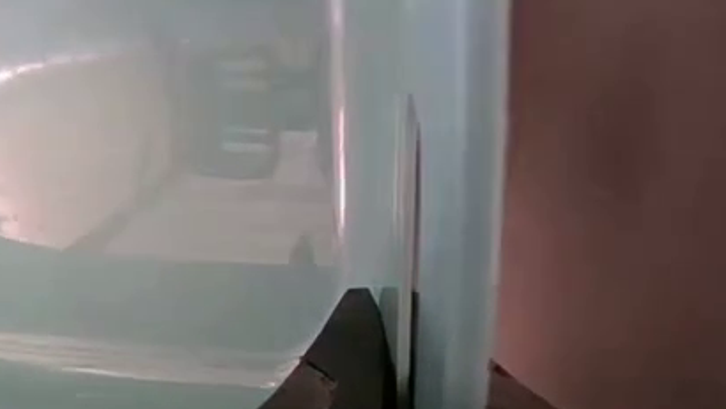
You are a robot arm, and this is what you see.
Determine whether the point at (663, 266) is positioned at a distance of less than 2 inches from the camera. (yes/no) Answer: no
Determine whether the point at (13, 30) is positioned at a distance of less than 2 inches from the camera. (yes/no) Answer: no
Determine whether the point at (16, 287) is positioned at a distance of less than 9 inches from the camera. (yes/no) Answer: yes
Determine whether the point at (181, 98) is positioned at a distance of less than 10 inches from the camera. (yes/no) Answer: yes
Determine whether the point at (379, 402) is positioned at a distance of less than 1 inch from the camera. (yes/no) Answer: no
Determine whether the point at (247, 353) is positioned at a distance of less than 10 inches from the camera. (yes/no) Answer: yes
